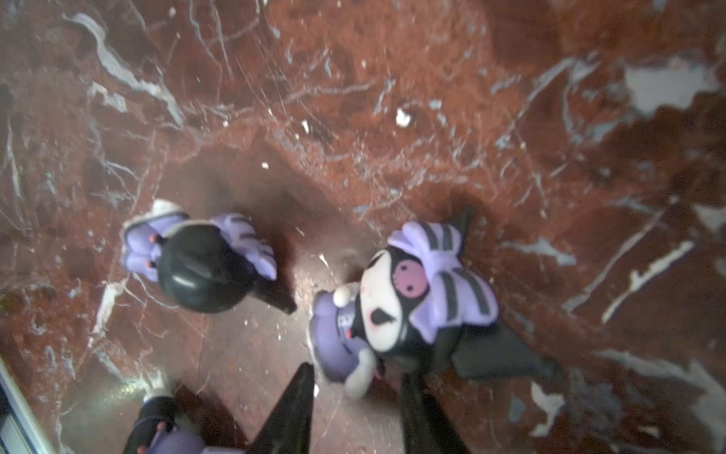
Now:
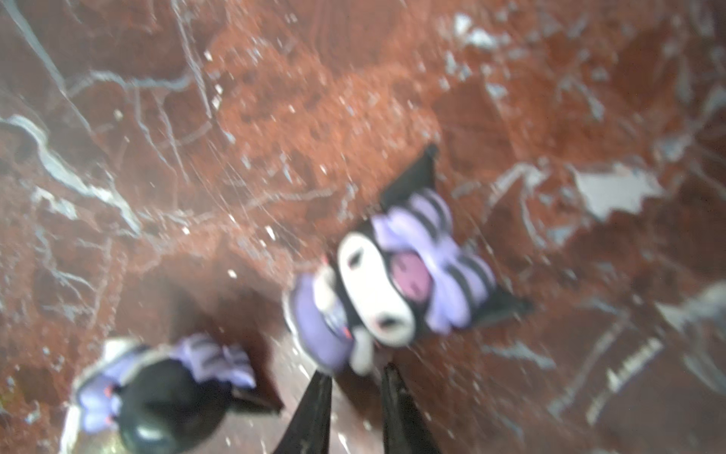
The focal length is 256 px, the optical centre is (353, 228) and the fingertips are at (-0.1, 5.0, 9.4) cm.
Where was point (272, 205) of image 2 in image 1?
[310, 99]
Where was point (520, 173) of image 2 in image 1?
[565, 67]
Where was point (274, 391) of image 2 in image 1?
[290, 291]
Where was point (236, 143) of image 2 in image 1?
[281, 38]
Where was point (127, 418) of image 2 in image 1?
[166, 266]
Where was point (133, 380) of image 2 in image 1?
[175, 235]
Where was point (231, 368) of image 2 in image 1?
[259, 254]
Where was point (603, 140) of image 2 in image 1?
[661, 32]
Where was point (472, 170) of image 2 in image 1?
[515, 65]
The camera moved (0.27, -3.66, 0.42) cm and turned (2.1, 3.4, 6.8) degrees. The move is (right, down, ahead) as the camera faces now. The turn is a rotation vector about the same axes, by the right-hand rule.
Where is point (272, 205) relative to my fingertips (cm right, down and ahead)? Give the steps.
Match in image 1: (310, 99)
Lens distortion: small
With the camera's turn undone = (310, 99) rotated by (-2.1, -3.4, -6.8) degrees = (281, 116)
Disparity in y = 116 − 205 = -89 px
Pixels from centre = 116 − 228 = -112 px
Depth = (focal length × move down − pixels from centre × move ahead) ÷ disparity = (256 × (-3.66) − (-112) × 0.42) ÷ (-89) = (-936.96 − (-47.04)) ÷ (-89) = -889.92 ÷ (-89) = 10.0 cm
Right of the camera = (x − centre x) × depth ÷ focal length = (272 − 353) × 10.0 ÷ 256 = -3.2 cm
Down from the camera = (y − centre y) × depth ÷ focal length = (205 − 228) × 10.0 ÷ 256 = -0.9 cm
From the fingertips = (right, down, depth) − fingertips = (-3.2, -0.9, 10.0) − (-0.1, 5.0, 9.4) = (-3.1, -5.9, 0.6) cm
Between the fingers? no
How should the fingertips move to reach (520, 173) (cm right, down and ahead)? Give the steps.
Match in image 1: (565, 67)
Lens distortion: small
With the camera's turn undone = (565, 67) rotated by (-2.1, -3.4, -6.8) degrees = (518, 65)
Disparity in y = 65 − 173 = -108 px
Pixels from centre = 65 − 228 = -163 px
Depth = (focal length × move down − pixels from centre × move ahead) ÷ disparity = (256 × (-3.66) − (-163) × 0.42) ÷ (-108) = (-936.96 − (-68.46)) ÷ (-108) = -868.5 ÷ (-108) = 8.0 cm
Right of the camera = (x − centre x) × depth ÷ focal length = (520 − 353) × 8.0 ÷ 256 = 5.2 cm
Down from the camera = (y − centre y) × depth ÷ focal length = (173 − 228) × 8.0 ÷ 256 = -1.7 cm
From the fingertips = (right, down, depth) − fingertips = (5.2, -1.7, 8.0) − (-0.1, 5.0, 9.4) = (5.3, -6.7, -1.4) cm
Between the fingers? no
